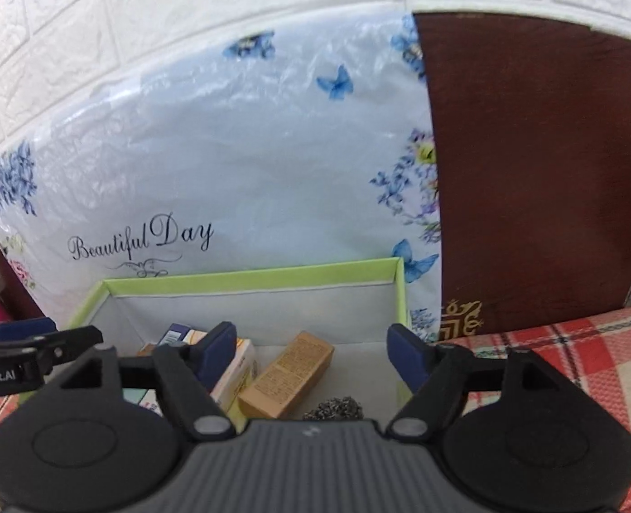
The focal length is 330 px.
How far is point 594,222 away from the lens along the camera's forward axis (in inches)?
7.46

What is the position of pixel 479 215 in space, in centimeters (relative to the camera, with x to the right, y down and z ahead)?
(10.8, -2.7, 20.4)

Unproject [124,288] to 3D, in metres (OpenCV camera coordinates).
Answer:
(-0.181, 0.032, 0.283)

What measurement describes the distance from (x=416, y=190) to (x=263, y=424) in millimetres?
175

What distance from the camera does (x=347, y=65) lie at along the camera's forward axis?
6.40 inches

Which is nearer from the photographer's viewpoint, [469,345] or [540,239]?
[540,239]

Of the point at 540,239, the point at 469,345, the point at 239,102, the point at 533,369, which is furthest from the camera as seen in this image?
the point at 469,345

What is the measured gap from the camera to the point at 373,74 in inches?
6.44

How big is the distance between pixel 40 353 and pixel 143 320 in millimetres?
186

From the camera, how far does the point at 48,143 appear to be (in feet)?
0.67

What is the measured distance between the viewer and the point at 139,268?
0.884 feet

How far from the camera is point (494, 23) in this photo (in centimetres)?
13.5

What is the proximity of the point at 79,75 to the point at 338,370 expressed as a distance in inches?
12.79

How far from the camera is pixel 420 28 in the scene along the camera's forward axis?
0.14 meters

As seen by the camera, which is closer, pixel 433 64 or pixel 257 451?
pixel 257 451

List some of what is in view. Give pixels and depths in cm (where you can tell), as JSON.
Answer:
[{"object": "plaid tablecloth", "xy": [581, 361], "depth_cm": 19.7}, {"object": "grey scrubber", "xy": [334, 408]}, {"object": "brown board", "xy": [536, 171], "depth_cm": 17.9}, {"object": "lime green box", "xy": [255, 282], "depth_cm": 25.0}]

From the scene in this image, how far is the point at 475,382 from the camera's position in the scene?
78 millimetres

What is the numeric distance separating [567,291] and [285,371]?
24.3cm
